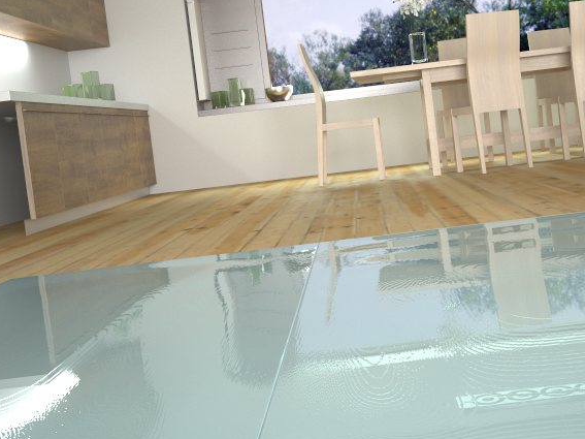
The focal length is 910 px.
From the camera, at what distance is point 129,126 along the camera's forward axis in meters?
7.58

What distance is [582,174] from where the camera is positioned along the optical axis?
4807 mm

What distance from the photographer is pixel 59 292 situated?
9.39 feet

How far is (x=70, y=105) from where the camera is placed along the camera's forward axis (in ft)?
20.0

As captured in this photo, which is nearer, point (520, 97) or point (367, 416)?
point (367, 416)

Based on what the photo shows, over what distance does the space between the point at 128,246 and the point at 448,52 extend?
13.9ft

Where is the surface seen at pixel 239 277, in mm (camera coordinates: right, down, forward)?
(-151, 167, 2702)

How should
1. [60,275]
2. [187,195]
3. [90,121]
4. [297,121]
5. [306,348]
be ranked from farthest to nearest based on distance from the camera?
[297,121] → [187,195] → [90,121] → [60,275] → [306,348]

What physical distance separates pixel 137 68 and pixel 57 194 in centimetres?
285

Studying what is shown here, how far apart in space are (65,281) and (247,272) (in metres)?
0.69

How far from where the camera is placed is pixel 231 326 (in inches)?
79.0

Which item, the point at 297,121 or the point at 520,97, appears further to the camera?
the point at 297,121

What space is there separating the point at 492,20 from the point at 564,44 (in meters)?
2.10

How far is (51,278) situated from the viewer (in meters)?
3.24

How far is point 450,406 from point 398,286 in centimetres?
96

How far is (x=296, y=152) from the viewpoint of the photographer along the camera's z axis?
8.22m

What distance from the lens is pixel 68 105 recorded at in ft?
19.8

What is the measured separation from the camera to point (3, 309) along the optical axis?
2.68 m

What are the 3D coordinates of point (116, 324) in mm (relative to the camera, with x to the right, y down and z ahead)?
(-412, 245, 2211)

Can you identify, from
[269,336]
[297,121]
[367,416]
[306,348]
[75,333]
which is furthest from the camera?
[297,121]

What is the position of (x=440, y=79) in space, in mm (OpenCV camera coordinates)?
(991, -943, 6058)

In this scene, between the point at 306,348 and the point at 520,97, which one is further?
the point at 520,97

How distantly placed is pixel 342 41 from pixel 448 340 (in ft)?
23.4
